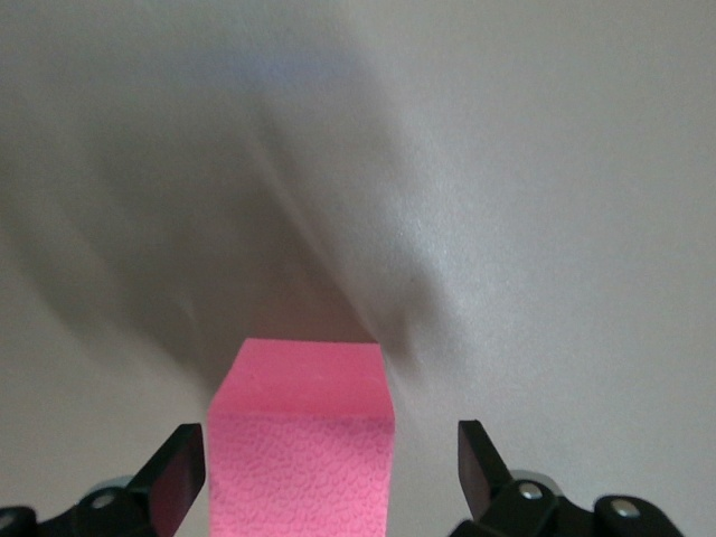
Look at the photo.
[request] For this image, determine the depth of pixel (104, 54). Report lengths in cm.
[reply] Approximately 16.1 centimetres.
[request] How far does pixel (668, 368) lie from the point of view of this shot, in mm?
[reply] Approximately 199 millimetres.
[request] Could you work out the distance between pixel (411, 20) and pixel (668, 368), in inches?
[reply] Approximately 7.5 inches.
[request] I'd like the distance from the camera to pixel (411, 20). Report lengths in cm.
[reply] Approximately 16.3 centimetres.
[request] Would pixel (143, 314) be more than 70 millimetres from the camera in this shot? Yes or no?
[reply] Yes.
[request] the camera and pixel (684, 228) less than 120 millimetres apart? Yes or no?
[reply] No.
